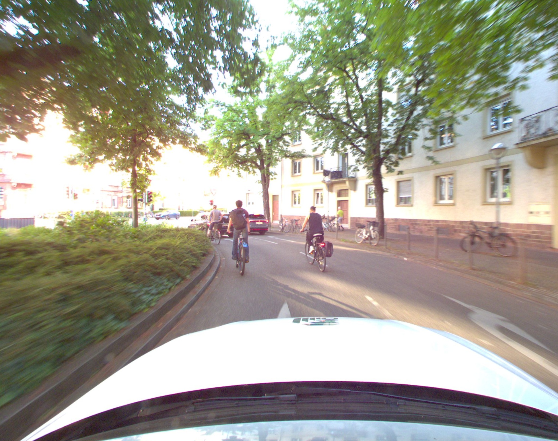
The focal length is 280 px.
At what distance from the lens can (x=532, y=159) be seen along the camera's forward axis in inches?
357

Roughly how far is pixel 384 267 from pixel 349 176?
15.2m

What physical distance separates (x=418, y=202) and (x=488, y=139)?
201 inches

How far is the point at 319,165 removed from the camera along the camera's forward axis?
82.4ft

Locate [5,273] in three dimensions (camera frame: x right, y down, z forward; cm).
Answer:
(-440, 83, 516)

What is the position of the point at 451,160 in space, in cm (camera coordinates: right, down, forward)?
(906, -308, 1351)

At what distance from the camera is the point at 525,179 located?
987cm

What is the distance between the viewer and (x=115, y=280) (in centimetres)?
416

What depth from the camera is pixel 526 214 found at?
9.87m

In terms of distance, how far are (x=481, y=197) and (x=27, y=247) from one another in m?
15.5

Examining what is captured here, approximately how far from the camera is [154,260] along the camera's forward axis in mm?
5253

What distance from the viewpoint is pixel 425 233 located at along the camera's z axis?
1532cm

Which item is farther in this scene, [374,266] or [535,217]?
[535,217]

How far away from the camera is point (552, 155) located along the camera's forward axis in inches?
350

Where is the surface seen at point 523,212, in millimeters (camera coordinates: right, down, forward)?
(9762, -303, 9977)

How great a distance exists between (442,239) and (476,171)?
3572 mm

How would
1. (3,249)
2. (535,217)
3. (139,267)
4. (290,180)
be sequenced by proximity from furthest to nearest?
(290,180), (535,217), (3,249), (139,267)

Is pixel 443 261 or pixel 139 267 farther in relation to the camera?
pixel 443 261

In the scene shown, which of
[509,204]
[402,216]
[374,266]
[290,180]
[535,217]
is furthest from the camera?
[290,180]

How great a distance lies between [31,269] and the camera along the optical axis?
5.26 meters

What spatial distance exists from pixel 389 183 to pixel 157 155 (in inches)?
544

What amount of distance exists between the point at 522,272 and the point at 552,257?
2.83 meters

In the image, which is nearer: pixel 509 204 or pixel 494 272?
pixel 494 272
